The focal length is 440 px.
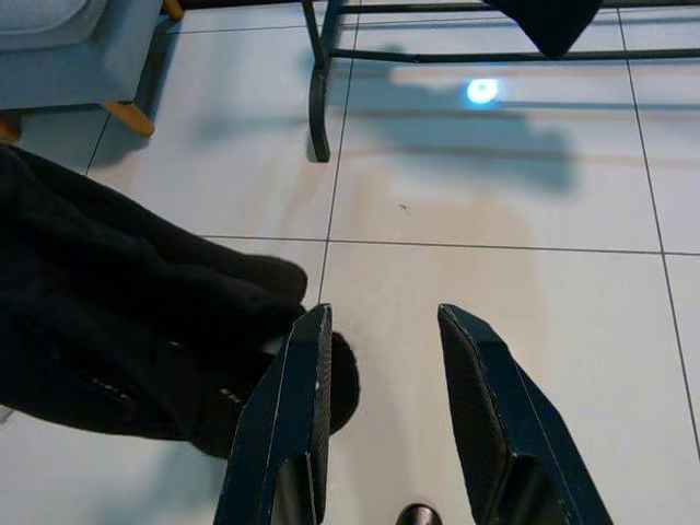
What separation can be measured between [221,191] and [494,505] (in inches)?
36.19

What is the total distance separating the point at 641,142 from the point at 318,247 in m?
0.649

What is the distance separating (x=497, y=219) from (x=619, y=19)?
0.537 metres

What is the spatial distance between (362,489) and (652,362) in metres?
0.501

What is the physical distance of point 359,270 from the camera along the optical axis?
2.708 feet

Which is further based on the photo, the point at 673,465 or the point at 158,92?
the point at 158,92

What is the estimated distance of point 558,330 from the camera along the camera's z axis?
737 mm

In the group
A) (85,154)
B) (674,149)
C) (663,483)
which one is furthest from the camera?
(85,154)

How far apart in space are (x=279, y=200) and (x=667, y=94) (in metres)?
0.798

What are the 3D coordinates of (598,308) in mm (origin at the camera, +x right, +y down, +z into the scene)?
(422, 86, 742)

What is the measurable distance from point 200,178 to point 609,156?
824 mm

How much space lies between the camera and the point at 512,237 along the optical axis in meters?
0.811

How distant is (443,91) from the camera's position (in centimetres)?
94.7

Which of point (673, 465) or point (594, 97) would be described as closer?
point (673, 465)

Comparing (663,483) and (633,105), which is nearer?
(663,483)

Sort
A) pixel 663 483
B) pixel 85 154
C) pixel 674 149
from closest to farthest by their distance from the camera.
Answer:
pixel 663 483 → pixel 674 149 → pixel 85 154

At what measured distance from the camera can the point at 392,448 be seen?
0.697 meters

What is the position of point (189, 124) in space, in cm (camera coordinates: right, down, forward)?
(-36.5, -30.7, 101.1)

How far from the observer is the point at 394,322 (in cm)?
78.1

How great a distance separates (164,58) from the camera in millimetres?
1111

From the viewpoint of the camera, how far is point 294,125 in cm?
96.9

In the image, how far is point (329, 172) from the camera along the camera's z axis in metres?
0.911

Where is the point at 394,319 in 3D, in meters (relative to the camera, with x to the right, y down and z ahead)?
(0.080, 0.109, 0.783)
